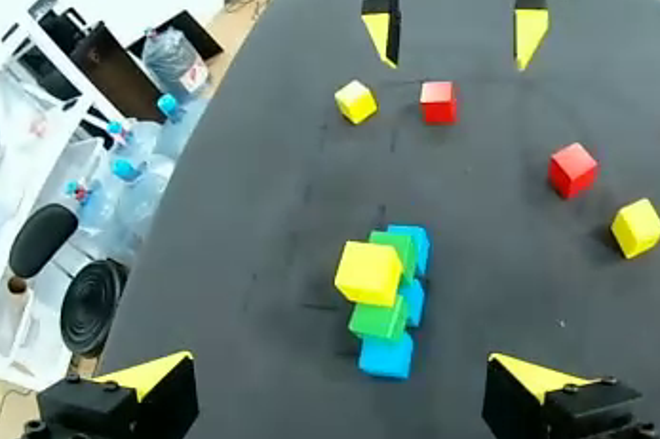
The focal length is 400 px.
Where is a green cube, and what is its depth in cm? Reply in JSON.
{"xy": [371, 320], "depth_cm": 25.1}
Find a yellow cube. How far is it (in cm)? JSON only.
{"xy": [368, 272], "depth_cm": 23.8}
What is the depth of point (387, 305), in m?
0.248
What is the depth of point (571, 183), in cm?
28.3
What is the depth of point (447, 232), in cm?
33.1
